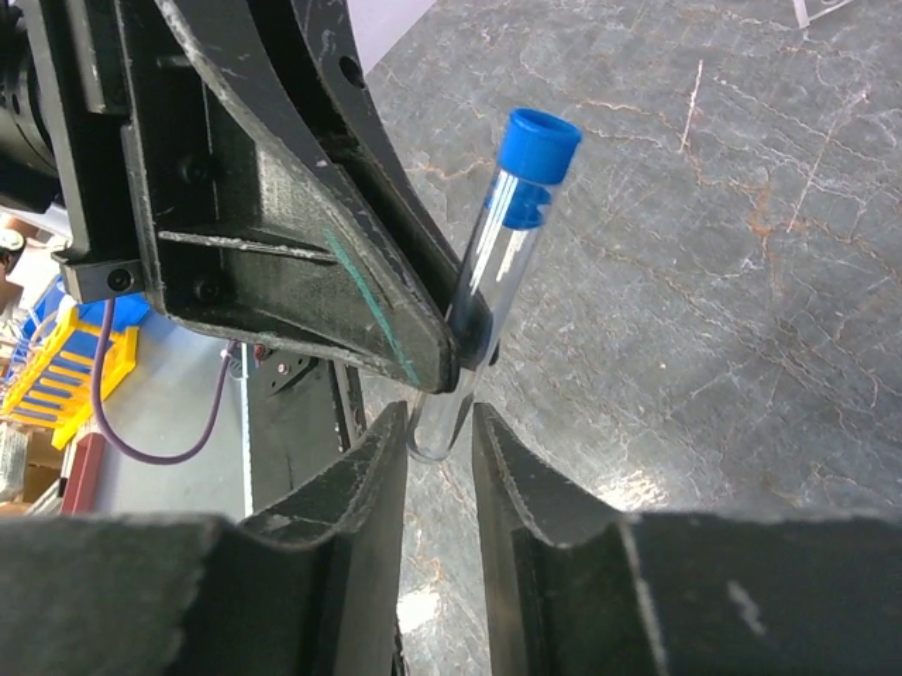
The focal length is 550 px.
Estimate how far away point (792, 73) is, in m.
0.309
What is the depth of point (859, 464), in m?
0.228
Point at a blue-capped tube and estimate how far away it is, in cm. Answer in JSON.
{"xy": [540, 141], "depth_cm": 8.9}
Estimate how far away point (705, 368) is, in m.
0.283
